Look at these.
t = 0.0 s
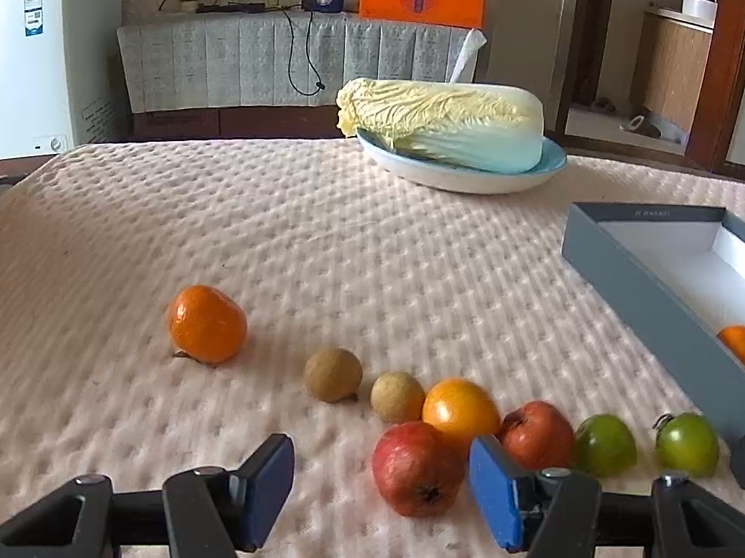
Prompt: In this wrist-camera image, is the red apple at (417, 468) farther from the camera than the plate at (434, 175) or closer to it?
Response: Closer

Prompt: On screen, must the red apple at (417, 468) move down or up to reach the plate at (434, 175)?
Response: Up

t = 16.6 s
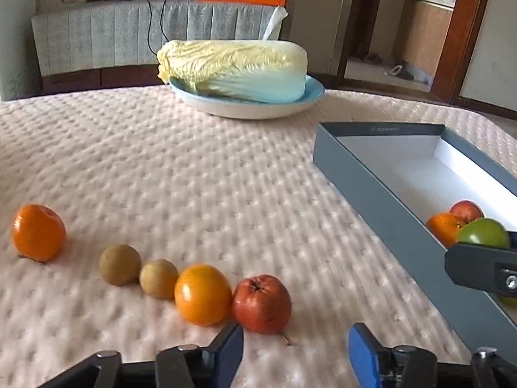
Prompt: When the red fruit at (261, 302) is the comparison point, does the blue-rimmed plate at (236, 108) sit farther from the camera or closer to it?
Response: Farther

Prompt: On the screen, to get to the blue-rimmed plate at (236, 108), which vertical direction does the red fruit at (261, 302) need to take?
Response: Up

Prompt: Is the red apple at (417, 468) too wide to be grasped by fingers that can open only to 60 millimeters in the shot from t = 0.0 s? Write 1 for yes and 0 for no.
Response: 0

